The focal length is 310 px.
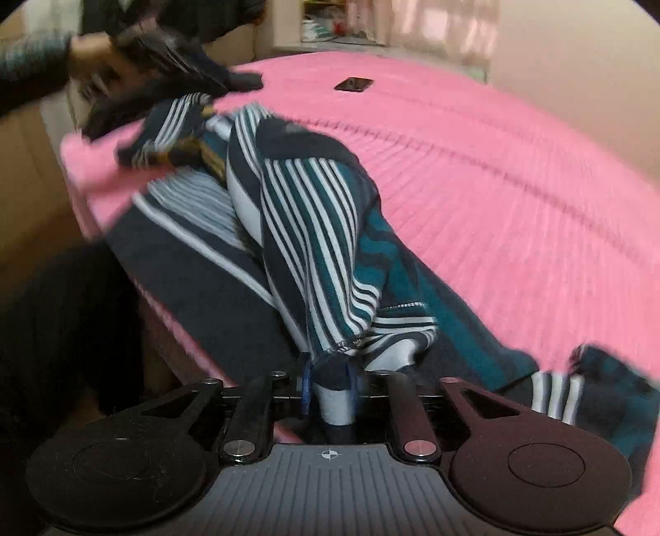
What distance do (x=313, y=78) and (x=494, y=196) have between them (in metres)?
0.697

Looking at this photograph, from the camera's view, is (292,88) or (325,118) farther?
(292,88)

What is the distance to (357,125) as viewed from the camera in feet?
1.601

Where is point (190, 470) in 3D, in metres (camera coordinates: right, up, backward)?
(-0.029, -0.037, -0.050)

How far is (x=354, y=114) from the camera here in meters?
0.534

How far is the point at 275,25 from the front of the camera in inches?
61.30

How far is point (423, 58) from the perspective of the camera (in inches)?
61.89

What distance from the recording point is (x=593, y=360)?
0.184 m

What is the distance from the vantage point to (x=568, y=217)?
35.3 centimetres

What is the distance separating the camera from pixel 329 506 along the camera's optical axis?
0.151 feet

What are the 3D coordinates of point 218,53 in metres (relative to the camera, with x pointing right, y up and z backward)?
(-0.693, 1.404, -1.390)

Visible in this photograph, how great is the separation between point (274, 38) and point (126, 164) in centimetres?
197.3

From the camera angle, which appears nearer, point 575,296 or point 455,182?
point 575,296

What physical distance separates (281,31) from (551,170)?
6.918 ft

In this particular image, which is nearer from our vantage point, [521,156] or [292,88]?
[521,156]

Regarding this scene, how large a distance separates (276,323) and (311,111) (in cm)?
50.2

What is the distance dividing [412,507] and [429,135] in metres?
0.559

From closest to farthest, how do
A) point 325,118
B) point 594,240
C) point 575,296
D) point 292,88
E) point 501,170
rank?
point 575,296, point 594,240, point 501,170, point 325,118, point 292,88

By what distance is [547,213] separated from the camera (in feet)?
1.154

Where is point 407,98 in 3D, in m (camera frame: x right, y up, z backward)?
(0.183, 0.464, -0.653)

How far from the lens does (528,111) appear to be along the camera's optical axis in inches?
31.26

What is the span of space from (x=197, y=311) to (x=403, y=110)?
0.594m

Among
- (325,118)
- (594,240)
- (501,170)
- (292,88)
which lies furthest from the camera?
(292,88)
